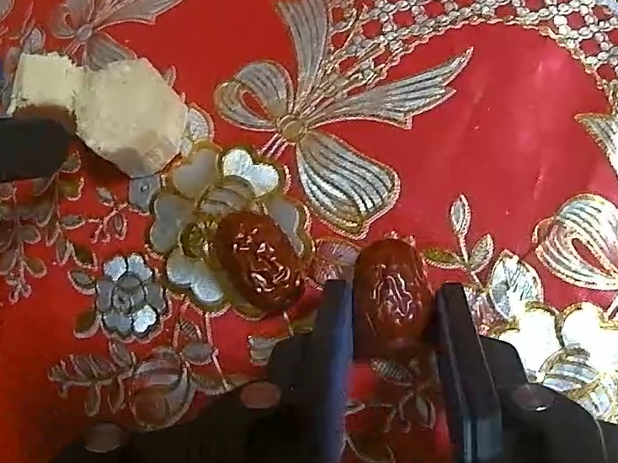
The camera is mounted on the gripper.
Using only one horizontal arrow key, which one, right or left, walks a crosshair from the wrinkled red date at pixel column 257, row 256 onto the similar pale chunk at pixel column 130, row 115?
left
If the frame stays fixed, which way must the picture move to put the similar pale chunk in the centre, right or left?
right
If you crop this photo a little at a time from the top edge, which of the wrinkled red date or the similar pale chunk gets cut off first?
the similar pale chunk
